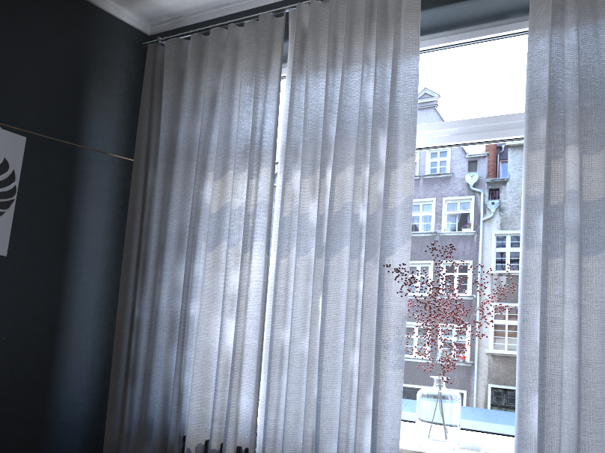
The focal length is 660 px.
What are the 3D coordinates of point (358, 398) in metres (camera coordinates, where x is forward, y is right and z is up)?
(2.56, 0.22, -0.67)

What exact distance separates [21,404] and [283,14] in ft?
7.63

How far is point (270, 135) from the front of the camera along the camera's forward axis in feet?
10.3

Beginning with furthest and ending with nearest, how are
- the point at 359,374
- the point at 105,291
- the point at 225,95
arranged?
the point at 105,291, the point at 225,95, the point at 359,374

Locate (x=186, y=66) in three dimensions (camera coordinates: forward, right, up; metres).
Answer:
(3.54, -0.62, 0.85)

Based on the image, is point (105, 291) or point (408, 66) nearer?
point (408, 66)

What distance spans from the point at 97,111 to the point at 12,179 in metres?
0.74

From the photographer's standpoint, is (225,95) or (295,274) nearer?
(295,274)

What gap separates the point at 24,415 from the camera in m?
3.17

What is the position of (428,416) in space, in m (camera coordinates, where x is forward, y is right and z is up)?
(2.61, 0.50, -0.75)

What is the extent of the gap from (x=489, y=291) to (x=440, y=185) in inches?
21.0

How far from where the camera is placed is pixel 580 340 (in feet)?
7.19

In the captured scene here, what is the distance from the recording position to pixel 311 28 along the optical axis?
303 cm

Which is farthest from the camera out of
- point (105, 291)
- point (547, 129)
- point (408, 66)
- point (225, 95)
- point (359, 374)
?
point (105, 291)

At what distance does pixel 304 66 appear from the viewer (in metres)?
3.07

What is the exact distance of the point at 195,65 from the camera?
11.3ft

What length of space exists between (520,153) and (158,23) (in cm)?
222

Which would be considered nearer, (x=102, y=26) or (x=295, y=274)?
(x=295, y=274)

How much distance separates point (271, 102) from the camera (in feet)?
10.4

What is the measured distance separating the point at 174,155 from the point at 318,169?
92cm

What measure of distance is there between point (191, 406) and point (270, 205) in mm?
1005

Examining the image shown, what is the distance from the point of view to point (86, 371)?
3.49m

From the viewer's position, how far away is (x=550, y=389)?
2208 millimetres
